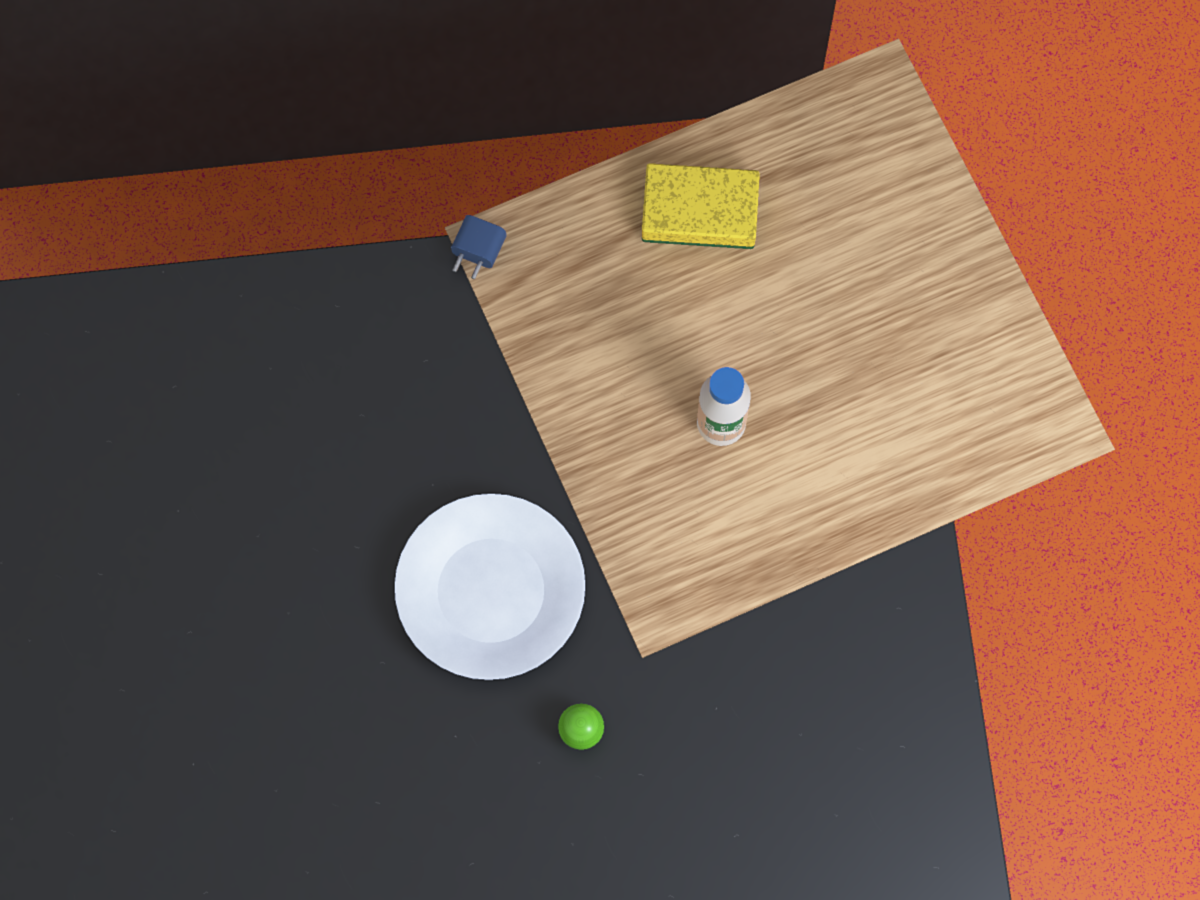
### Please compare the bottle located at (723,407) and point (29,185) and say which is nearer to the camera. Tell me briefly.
Closer: the bottle located at (723,407)

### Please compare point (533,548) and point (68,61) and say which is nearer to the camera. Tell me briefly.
Closer: point (533,548)

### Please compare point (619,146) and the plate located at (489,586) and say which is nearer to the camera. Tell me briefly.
Closer: the plate located at (489,586)

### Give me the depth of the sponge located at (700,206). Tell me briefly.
It's roughly 233 cm from the lens.

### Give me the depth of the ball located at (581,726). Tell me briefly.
Depth: 218 cm.

